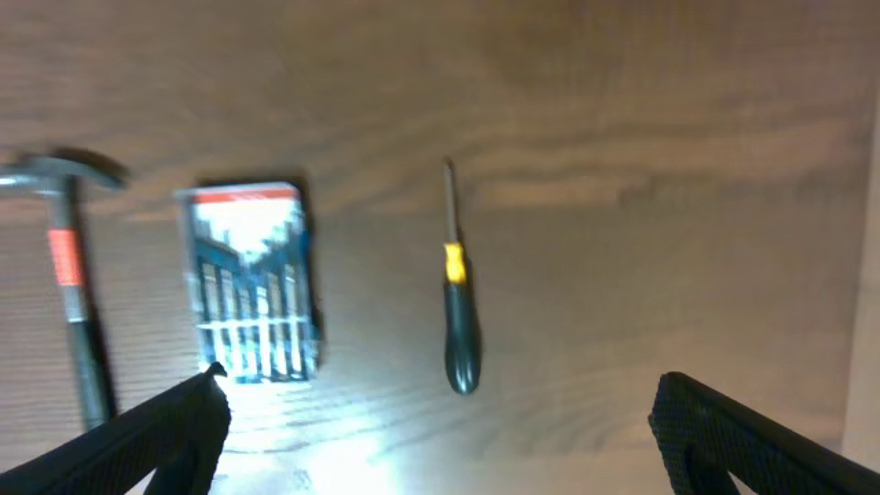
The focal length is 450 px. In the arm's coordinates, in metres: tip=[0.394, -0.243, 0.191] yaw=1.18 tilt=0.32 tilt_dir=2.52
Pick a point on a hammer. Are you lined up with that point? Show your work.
Hammer: pixel (41, 173)
Going straight down, the gripper lands at: (414, 263)
Gap right in the image ≈ -0.231 m
Gap up in the image ≈ 0.056 m
Image right, in the arm's axes = (cos(yaw), sin(yaw)) = (cos(1.18), sin(1.18)) = (0.381, 0.925)
Image up, in the arm's axes = (-sin(yaw), cos(yaw)) = (-0.925, 0.381)
Move = gap right × image right + gap up × image up = -0.231 × (0.381, 0.925) + 0.056 × (-0.925, 0.381) = (-0.140, -0.192) m
Goal = tip + move = (0.394, -0.243) + (-0.140, -0.192) = (0.254, -0.435) m
Length of the move = √((-0.140)² + (-0.192)²) = 0.238 m
Lined up (within 0.02 m)? 0.238 ≥ 0.02, so no
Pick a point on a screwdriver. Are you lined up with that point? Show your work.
Screwdriver: pixel (462, 325)
Going straight down, the gripper lands at: (414, 263)
Gap right in the image ≈ 0.031 m
Gap up in the image ≈ -0.039 m
Image right, in the arm's axes = (cos(yaw), sin(yaw)) = (cos(1.18), sin(1.18)) = (0.381, 0.925)
Image up, in the arm's axes = (-sin(yaw), cos(yaw)) = (-0.925, 0.381)
Move = gap right × image right + gap up × image up = 0.031 × (0.381, 0.925) + (-0.039) × (-0.925, 0.381) = (0.048, 0.014) m
Goal = tip + move = (0.394, -0.243) + (0.048, 0.014) = (0.442, -0.229) m
Length of the move = √(0.048² + 0.014²) = 0.050 m
Lined up (within 0.02 m)? 0.050 ≥ 0.02, so no
